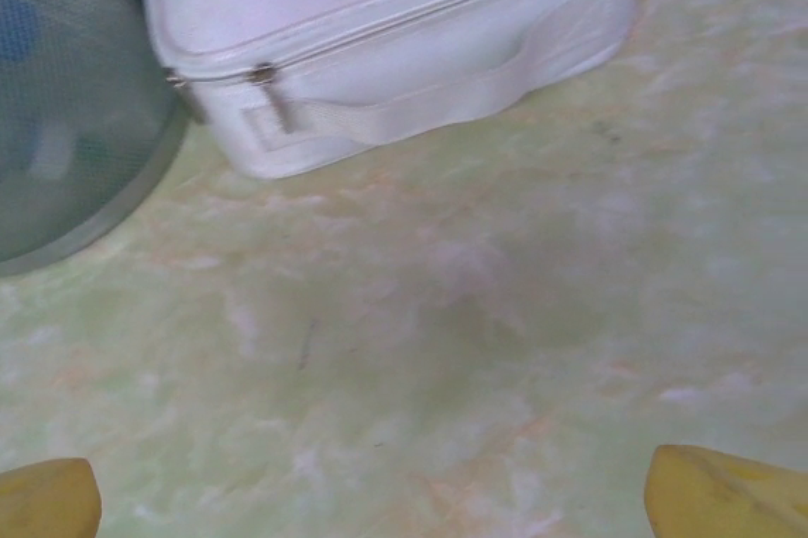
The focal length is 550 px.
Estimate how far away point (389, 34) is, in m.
0.246
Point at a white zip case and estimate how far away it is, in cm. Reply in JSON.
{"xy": [325, 44], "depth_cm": 24.2}
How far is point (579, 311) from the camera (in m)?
0.250
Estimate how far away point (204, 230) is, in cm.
31.9
